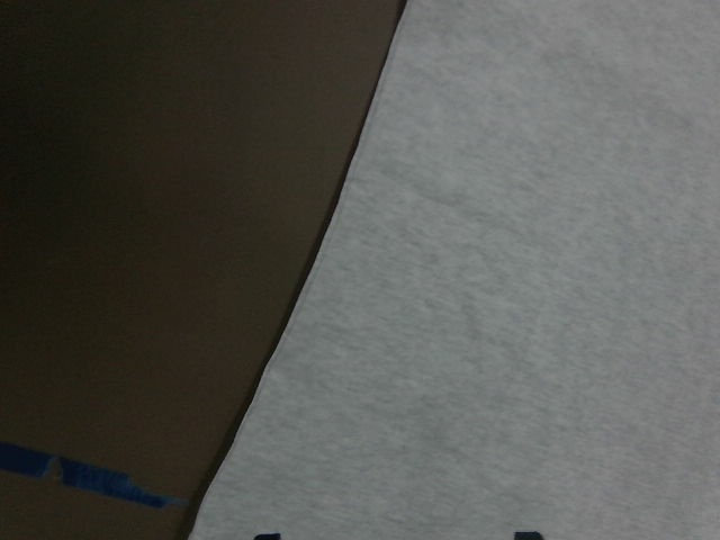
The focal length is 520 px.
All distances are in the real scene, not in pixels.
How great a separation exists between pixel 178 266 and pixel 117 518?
10.4cm

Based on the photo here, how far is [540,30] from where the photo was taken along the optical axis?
0.846ft

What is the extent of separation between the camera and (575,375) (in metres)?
0.271

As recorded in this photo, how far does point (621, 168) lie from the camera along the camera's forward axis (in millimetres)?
275

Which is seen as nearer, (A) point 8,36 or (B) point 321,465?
(A) point 8,36

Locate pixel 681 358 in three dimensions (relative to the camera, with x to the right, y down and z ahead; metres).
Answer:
(0.179, 0.048, 0.292)

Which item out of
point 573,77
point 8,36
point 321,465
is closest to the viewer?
point 8,36

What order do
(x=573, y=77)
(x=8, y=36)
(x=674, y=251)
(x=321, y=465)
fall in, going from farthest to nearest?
(x=674, y=251) > (x=573, y=77) > (x=321, y=465) > (x=8, y=36)

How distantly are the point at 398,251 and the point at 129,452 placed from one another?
0.140 meters

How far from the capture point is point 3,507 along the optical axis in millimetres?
197

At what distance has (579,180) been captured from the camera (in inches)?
10.54

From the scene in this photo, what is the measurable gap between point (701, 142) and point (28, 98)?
329mm

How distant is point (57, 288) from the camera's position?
0.199m

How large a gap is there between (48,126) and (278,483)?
0.170 m

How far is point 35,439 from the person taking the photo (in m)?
0.199

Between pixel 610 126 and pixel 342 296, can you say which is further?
pixel 610 126

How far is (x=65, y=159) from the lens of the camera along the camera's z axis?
19.9cm

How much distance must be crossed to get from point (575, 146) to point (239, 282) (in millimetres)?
181

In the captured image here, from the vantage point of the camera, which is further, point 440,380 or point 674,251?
point 674,251

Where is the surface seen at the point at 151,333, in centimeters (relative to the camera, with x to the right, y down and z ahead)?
(-8.4, 2.4, 21.0)

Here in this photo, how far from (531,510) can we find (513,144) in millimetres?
184

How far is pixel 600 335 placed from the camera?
27.5cm

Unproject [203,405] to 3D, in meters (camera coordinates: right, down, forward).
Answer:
(-0.065, 0.055, 0.217)
